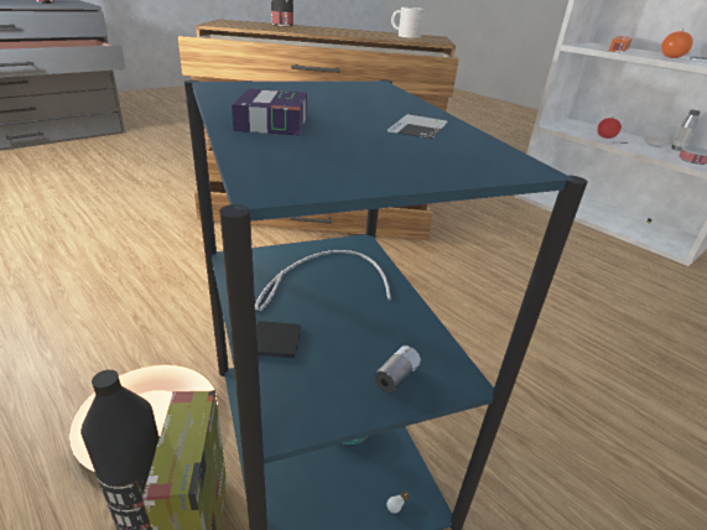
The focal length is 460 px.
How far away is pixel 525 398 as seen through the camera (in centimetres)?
100.4

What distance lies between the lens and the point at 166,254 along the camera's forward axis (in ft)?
4.548

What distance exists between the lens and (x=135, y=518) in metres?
0.657

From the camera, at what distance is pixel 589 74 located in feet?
5.928

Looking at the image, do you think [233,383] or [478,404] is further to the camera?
[233,383]

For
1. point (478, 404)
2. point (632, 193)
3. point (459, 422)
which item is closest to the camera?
point (478, 404)

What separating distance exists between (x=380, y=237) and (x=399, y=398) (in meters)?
1.025

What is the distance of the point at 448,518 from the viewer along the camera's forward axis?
0.758 metres

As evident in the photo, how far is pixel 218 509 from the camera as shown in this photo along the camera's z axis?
70.7 cm

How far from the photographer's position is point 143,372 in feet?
3.159

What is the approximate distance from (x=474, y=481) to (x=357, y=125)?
0.526m

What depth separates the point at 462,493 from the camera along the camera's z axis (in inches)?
27.65

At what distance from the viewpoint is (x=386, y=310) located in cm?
73.1

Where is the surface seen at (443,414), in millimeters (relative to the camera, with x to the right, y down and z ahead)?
(112, 184, 572)

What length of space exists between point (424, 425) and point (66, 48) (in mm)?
1935

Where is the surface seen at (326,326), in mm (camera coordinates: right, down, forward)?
(-41, 91, 688)

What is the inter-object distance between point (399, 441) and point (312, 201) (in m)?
0.655

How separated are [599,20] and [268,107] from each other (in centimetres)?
176.5

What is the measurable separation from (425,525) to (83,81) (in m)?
2.271

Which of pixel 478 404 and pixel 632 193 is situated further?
pixel 632 193

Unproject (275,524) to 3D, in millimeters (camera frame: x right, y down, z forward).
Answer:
(-123, 409, 729)

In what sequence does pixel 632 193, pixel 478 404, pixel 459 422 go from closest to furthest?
pixel 478 404 → pixel 459 422 → pixel 632 193
